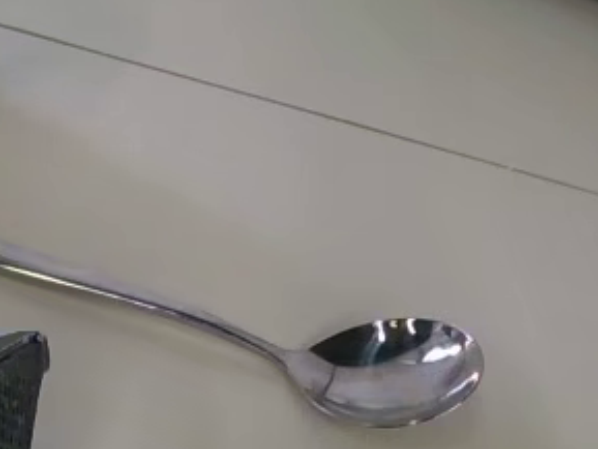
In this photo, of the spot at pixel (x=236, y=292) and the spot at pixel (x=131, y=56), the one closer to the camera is the spot at pixel (x=236, y=292).
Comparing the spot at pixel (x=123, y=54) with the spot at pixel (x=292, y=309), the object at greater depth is the spot at pixel (x=123, y=54).
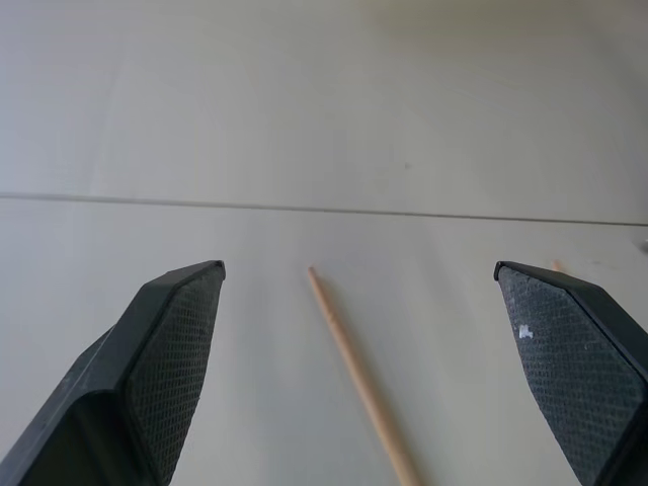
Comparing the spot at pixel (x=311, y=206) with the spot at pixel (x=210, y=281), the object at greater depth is the spot at pixel (x=311, y=206).
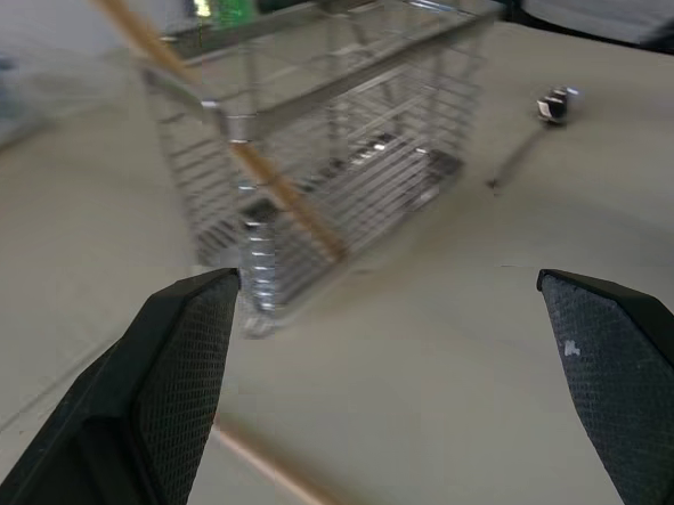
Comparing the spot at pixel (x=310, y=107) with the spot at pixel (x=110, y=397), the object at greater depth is the spot at pixel (x=310, y=107).
